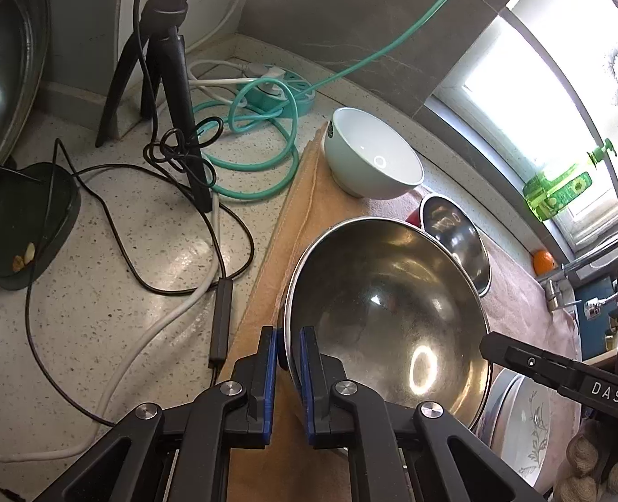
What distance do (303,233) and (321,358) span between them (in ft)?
0.475

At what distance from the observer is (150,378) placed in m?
0.165

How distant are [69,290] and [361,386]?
0.228 metres

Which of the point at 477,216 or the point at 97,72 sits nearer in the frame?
the point at 97,72

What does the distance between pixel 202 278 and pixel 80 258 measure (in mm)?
114

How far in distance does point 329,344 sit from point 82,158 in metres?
0.303

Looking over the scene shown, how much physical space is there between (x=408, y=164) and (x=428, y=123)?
0.805 ft

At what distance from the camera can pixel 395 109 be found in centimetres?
43.7

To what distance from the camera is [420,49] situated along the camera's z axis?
337 mm

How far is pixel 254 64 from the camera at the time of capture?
330mm

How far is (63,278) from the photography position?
16.3cm

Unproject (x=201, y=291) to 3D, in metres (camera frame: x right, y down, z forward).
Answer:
(-0.077, 0.029, 0.188)

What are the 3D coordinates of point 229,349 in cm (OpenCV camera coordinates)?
(-5.2, 6.5, 17.0)

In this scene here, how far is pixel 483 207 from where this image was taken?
52.7 cm

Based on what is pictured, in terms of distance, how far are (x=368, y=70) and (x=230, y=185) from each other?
0.332 m

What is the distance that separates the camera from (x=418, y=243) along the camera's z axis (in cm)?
17.8

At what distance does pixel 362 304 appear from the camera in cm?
17.7

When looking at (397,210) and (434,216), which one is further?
(397,210)

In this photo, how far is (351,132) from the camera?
0.276 meters

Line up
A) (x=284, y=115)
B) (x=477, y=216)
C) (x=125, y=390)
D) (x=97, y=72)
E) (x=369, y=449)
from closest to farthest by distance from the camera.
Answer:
(x=369, y=449), (x=125, y=390), (x=97, y=72), (x=284, y=115), (x=477, y=216)

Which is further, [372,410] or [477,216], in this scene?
[477,216]

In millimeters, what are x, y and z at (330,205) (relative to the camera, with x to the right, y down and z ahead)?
(21, -43, 261)

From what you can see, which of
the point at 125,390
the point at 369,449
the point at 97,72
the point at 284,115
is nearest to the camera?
the point at 369,449
